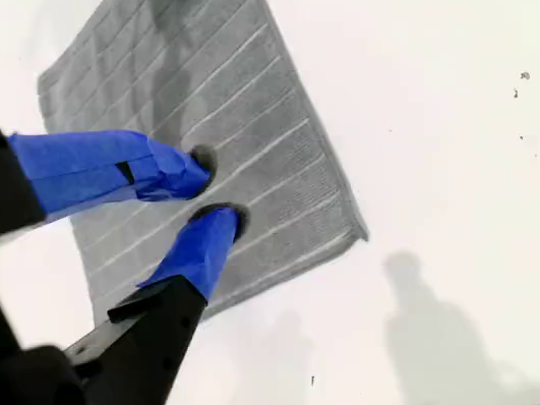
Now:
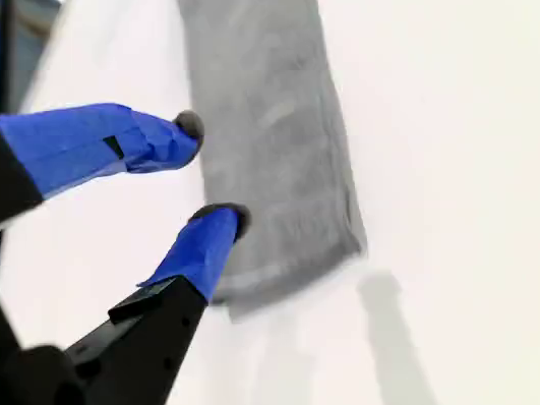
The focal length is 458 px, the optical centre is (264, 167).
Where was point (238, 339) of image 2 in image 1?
[269, 334]
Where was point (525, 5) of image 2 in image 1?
[468, 46]
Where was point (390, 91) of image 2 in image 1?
[366, 115]
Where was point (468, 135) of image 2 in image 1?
[440, 150]
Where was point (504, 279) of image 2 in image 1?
[486, 256]
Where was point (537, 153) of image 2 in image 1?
[495, 161]
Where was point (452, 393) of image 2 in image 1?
[462, 342]
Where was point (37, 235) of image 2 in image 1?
[3, 274]
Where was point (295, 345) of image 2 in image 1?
[325, 330]
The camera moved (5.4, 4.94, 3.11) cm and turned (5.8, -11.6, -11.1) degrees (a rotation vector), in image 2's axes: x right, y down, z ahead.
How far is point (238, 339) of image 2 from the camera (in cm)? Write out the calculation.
In image 1: (269, 334)
Lens distortion: small
Without the rotation = (269, 334) rotated by (-5.8, 11.6, 11.1) degrees = (326, 399)
Parallax in x = 326 − 238 = 88 px
Pixels from centre = 326 − 264 = 62 px
Depth = (focal length × move right − pixels from centre × move ahead) / parallax = (458 × 5.4 − 62 × 3.11) / 88 = (2473.2 − 192.82) / 88 = 2280.38 / 88 = 25.9 cm
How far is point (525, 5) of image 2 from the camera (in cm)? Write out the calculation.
In image 1: (468, 46)
Lens distortion: small
Without the rotation = (468, 46) rotated by (-5.8, 11.6, 11.1) degrees = (604, 137)
Parallax in y = 137 − 5 = 132 px
Pixels from centre = 137 − 167 = -30 px
Depth = (focal length × move down − pixels from centre × move ahead) / parallax = (458 × 4.94 − (-30) × 3.11) / 132 = (2262.52 − (-93.3)) / 132 = 2355.82 / 132 = 17.8 cm
